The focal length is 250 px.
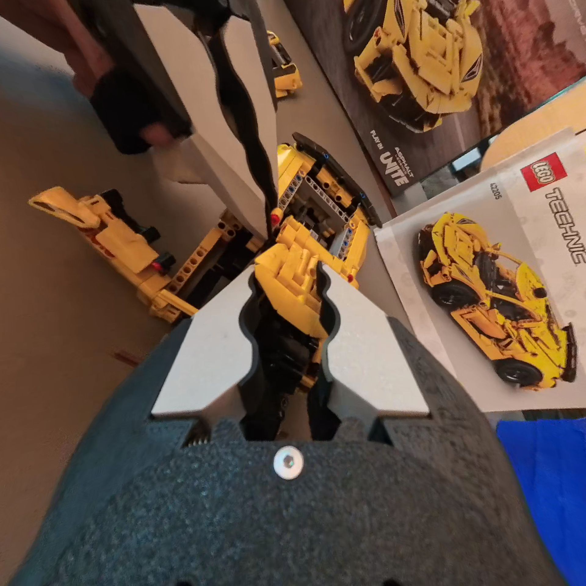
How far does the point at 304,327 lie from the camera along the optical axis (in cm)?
13.5

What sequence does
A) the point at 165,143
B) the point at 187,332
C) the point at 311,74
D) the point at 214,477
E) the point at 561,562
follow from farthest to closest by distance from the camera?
the point at 311,74 → the point at 561,562 → the point at 165,143 → the point at 187,332 → the point at 214,477

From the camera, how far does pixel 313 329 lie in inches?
5.35

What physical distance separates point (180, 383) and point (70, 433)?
10.1cm

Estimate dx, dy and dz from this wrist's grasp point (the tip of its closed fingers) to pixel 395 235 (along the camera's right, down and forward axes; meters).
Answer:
(0.133, -0.059, 0.167)

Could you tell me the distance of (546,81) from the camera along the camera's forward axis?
0.258 meters

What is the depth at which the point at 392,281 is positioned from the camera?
13.05 inches

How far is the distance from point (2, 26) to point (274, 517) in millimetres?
286

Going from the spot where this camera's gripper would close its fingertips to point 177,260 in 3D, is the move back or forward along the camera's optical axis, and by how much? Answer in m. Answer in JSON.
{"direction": "forward", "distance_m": 0.021}

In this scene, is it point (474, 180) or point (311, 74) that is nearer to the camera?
point (474, 180)

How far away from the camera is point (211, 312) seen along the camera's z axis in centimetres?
9.7

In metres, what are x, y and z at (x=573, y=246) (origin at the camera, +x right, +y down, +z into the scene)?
(0.263, -0.043, 0.231)

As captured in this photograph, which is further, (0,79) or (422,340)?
(422,340)

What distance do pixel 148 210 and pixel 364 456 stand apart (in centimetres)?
19.0

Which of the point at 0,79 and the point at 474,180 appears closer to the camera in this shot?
the point at 0,79

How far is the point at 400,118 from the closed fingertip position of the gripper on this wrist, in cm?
33.4

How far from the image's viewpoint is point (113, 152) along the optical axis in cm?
16.8

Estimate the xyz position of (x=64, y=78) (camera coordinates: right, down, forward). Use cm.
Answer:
(-15.1, -14.2, 16.2)

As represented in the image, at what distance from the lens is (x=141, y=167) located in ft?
0.578

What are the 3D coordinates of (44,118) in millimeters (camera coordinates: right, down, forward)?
(-151, -106, 149)

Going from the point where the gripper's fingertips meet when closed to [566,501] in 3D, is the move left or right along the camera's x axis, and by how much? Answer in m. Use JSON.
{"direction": "right", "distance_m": 0.296}

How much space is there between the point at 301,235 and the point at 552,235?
0.257 metres

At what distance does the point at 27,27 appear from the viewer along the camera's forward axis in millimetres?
123

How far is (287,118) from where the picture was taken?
0.295 metres

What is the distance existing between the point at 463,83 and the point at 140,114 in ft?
1.212

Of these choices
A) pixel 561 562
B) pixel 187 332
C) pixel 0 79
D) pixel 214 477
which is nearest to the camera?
pixel 214 477
